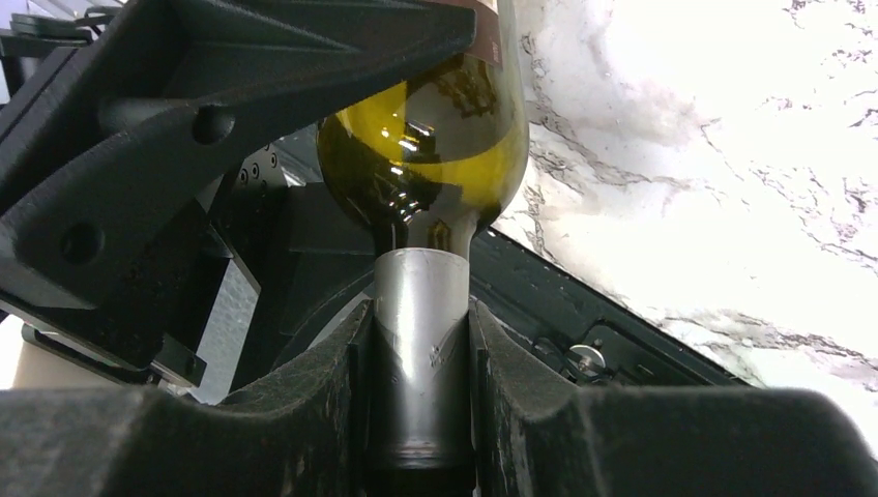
When the tan label near (486, 46) is moved to the wine bottle near (421, 149), is the motion up or down in the image?
down
Would the fingertips go beyond being level with the tan label near (486, 46) if the gripper moved 10 centimeters the way it points? Yes or no?
yes
Would the fingertips move past the wine bottle near (421, 149) with the gripper advancing 4 centimeters? Yes or no?
yes
Is the tan label near (486, 46) positioned left of the gripper? Yes or no?
no
